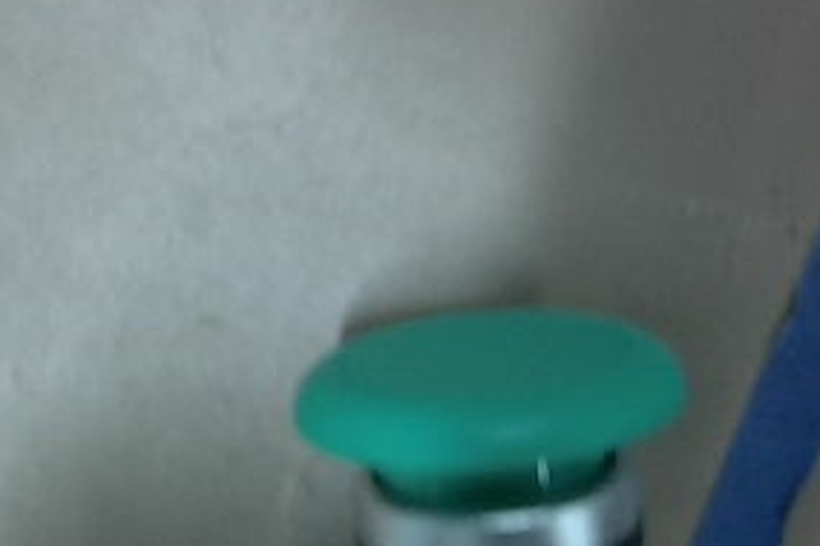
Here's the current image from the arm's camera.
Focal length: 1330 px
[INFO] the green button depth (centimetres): 12.2
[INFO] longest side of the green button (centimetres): 3.7
